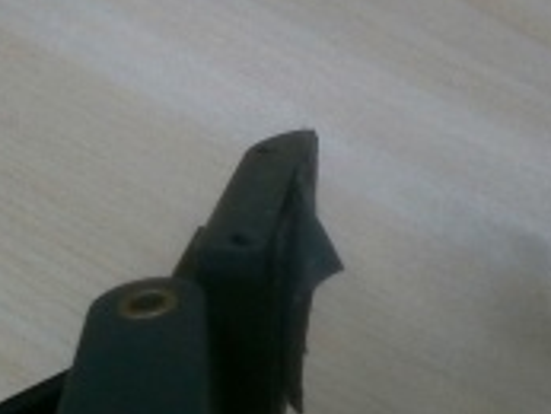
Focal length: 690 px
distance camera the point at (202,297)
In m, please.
I'd say 0.072 metres.
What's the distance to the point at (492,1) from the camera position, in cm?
Roughly 14.3 centimetres from the viewpoint.
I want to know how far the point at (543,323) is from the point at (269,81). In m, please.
Around 0.074 metres, point to point.
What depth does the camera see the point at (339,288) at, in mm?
It's 136 millimetres away.
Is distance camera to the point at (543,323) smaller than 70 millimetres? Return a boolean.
False
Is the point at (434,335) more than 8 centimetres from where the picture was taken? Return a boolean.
True
